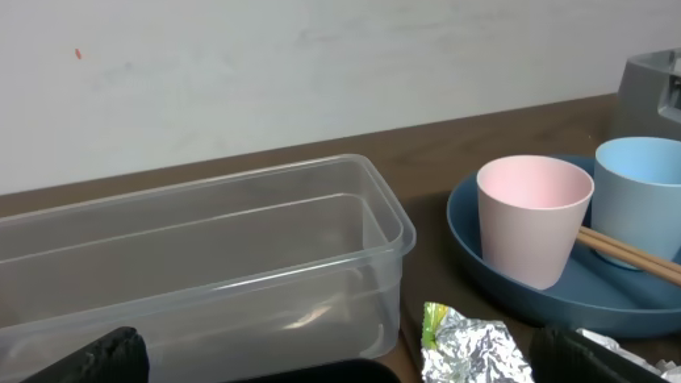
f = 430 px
(1) Camera view: the blue cup at <655, 196> left or right of the gripper? Answer in a sentence.
Solution: To bring the tool in line with the blue cup at <655, 196>, nudge it right.
(2) how much do we shift the wrist sideways to center the fingers on the pink cup at <531, 216>
Answer in a sentence.
Solution: The arm's lateral step to align the jaws with the pink cup at <531, 216> is 12.5 centimetres right.
(3) fingertips—the foil at <483, 374> distance? Answer in a sentence.
Solution: The distance from the fingertips to the foil at <483, 374> is 18.0 centimetres.
(4) Looking at this photo, what's the depth of the pink cup at <531, 216>? Answer in a sentence.
Solution: The distance from the camera to the pink cup at <531, 216> is 27.0 centimetres.
